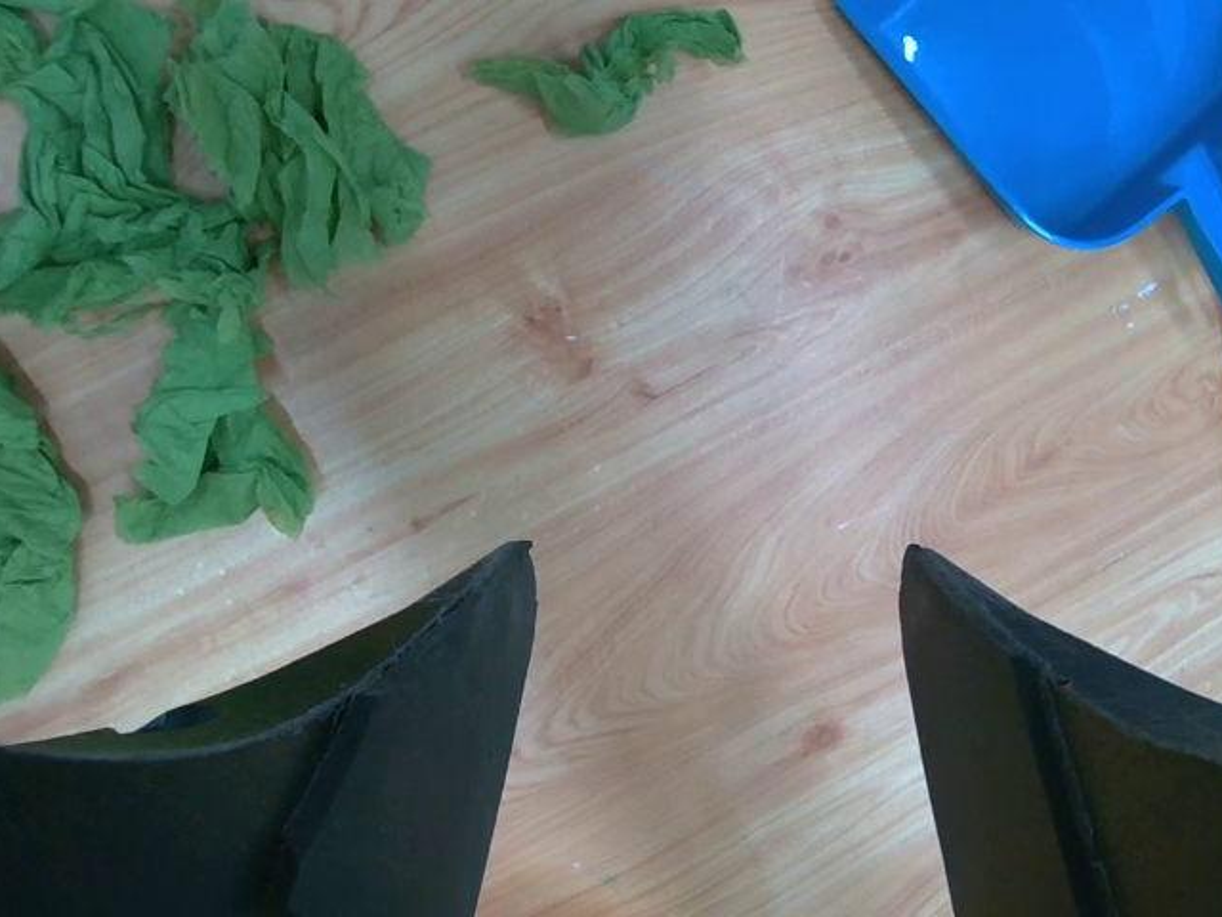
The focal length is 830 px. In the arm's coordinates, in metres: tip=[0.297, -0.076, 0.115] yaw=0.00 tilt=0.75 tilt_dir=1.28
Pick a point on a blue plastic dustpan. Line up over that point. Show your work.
Blue plastic dustpan: pixel (1098, 100)
Spot straight below the gripper: (624, 459)
Offset right in the image ≈ 0.155 m
Offset up in the image ≈ 0.115 m
Image right, in the arm's axes = (cos(yaw), sin(yaw)) = (cos(0.00), sin(0.00)) = (1.000, 0.000)
Image up, in the arm's axes = (-sin(yaw), cos(yaw)) = (0.000, 1.000)
Move = offset right * image right + offset up * image up = 0.155 * (1.000, 0.000) + 0.115 * (0.000, 1.000) = (0.155, 0.115) m
New position = tip + move = (0.297, -0.076) + (0.155, 0.115) = (0.452, 0.039) m
Distance to move = sqrt(0.155^2 + 0.115^2) = 0.193 m
Already lined up (within 0.02 m)? 0.193 >= 0.02, so no
